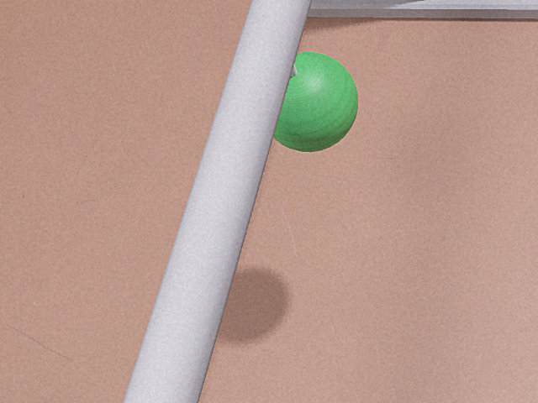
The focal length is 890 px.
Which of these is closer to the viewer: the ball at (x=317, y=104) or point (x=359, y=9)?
That would be the ball at (x=317, y=104).

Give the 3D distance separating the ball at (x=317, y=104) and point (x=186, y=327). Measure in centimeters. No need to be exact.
12 cm or so.

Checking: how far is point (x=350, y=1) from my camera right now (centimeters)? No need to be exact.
Looks like 56 cm.

